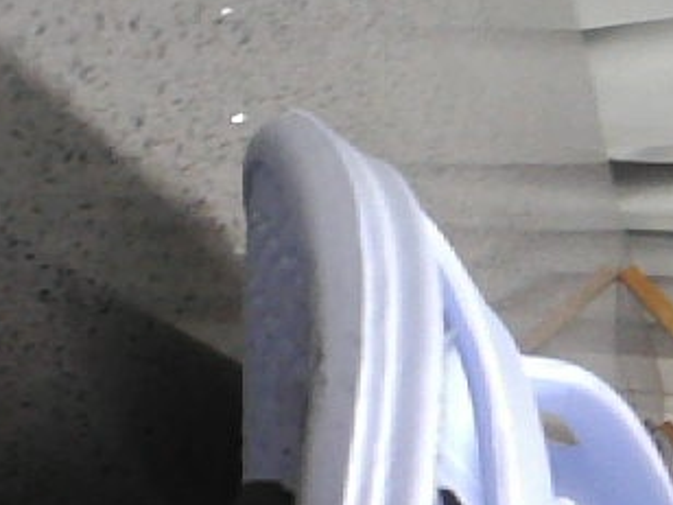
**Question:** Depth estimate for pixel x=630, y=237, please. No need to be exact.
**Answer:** 1.06 m

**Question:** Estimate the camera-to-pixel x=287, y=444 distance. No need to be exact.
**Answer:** 0.15 m

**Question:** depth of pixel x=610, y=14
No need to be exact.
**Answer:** 0.74 m

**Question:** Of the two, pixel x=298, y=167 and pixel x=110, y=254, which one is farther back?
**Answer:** pixel x=110, y=254

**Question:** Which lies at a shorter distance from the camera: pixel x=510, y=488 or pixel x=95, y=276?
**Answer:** pixel x=510, y=488

